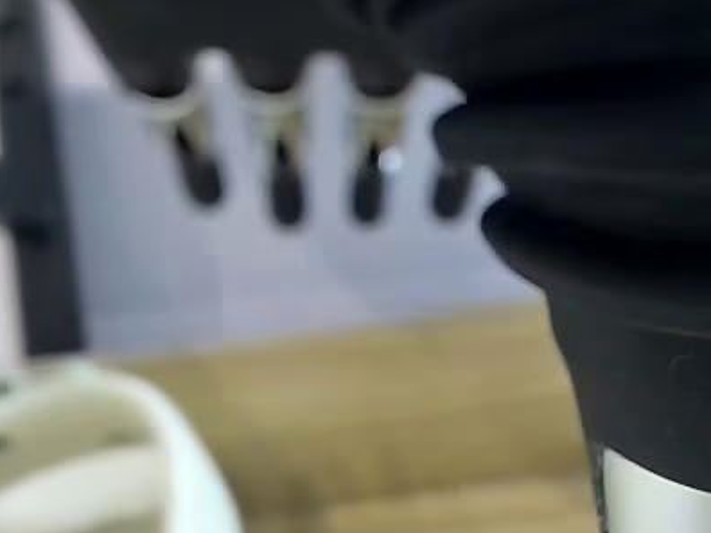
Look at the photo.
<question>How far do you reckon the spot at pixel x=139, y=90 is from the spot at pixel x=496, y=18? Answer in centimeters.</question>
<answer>Roughly 8.5 cm in a straight line.</answer>
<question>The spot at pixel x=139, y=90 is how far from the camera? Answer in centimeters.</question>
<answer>Roughly 12.3 cm.</answer>
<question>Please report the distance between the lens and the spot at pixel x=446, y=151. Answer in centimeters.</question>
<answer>7.9 cm or so.</answer>
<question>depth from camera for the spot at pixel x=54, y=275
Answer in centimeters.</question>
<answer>Around 42.0 cm.</answer>
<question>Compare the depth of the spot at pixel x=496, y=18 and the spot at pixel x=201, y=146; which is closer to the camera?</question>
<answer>The spot at pixel x=496, y=18 is nearer the lens.</answer>
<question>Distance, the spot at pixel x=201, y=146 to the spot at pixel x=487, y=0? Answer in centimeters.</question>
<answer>Estimated: 10.4 cm.</answer>
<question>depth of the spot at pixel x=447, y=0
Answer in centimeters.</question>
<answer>That's 6.7 cm.</answer>
